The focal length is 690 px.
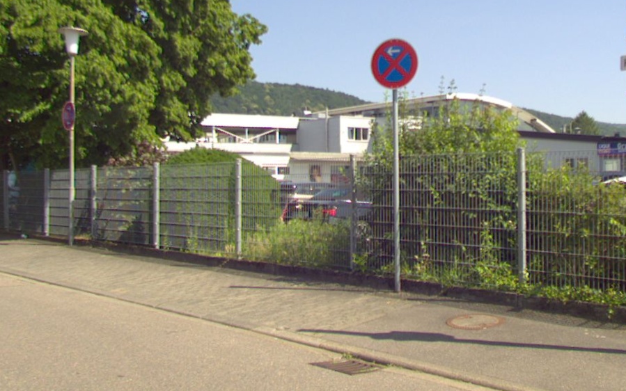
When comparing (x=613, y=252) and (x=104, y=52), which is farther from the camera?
(x=104, y=52)

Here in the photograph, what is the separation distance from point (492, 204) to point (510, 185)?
0.30m

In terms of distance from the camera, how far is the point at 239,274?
10435mm

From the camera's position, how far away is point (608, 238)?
7.28 metres

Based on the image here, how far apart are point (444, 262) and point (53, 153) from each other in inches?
466

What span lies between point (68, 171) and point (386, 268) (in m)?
10.8

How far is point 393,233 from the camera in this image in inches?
352

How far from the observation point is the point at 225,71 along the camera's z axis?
72.7 ft

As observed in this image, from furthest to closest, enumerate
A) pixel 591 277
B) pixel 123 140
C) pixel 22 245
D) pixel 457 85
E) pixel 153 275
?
pixel 123 140 → pixel 22 245 → pixel 153 275 → pixel 457 85 → pixel 591 277

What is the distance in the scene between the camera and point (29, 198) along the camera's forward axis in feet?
66.7

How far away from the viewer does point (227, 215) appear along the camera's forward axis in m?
12.6

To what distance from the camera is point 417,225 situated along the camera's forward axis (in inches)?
346

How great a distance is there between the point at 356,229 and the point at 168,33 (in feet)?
32.4

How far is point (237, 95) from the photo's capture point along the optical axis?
23890 mm

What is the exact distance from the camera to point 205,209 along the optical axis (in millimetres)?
12515

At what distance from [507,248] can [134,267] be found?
21.1ft

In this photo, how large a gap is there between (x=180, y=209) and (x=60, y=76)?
507 cm

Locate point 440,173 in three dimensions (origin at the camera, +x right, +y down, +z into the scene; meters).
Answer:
(1.57, -0.26, 8.46)

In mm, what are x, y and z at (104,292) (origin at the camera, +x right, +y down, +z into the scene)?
(-2840, 1286, 9779)

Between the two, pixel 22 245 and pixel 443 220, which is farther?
pixel 22 245

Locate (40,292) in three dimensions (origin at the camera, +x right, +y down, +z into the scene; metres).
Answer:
(-3.79, 1.32, 10.04)

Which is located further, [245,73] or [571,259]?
[245,73]

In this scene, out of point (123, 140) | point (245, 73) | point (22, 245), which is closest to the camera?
point (22, 245)
